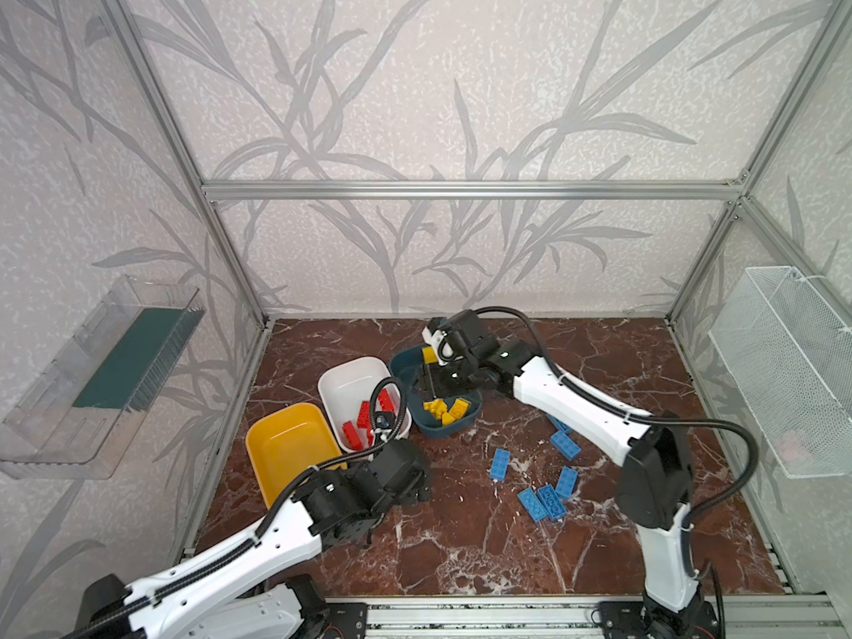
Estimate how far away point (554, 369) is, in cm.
60.2
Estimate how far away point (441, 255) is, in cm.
112.3
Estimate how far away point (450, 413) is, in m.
0.992
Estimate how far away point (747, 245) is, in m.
0.984
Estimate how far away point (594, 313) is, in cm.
127.5
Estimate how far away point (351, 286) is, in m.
1.196
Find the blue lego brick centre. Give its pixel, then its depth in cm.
(502, 457), 94.0 cm
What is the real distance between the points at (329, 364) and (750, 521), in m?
0.998
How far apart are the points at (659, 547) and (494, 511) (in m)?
0.361
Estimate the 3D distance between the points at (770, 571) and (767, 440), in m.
0.262
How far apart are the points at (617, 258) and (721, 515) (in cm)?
64.1
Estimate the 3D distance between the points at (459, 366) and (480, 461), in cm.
30.6
